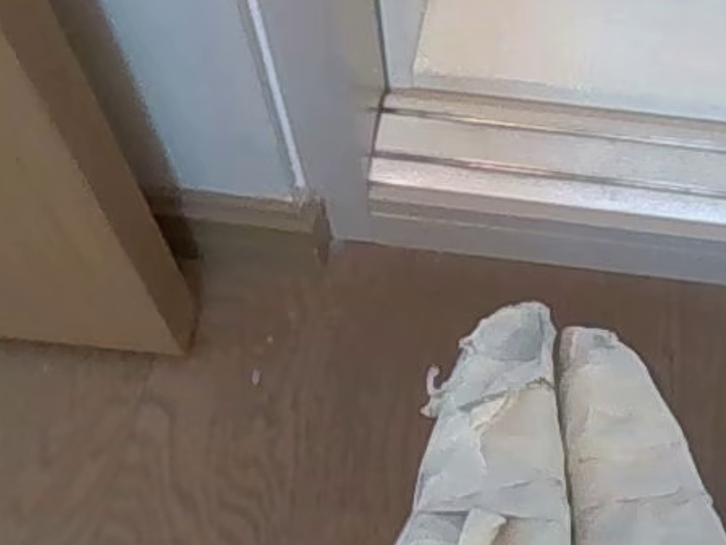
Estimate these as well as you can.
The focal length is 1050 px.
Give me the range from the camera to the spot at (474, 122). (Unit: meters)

It's about 0.81 m away.

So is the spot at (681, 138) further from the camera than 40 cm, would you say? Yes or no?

yes

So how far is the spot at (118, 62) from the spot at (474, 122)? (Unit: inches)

Just about 11 in.

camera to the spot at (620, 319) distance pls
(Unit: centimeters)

About 77 cm from the camera.

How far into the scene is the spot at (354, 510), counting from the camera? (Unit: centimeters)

Around 72 cm.

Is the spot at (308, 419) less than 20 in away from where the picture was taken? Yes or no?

no

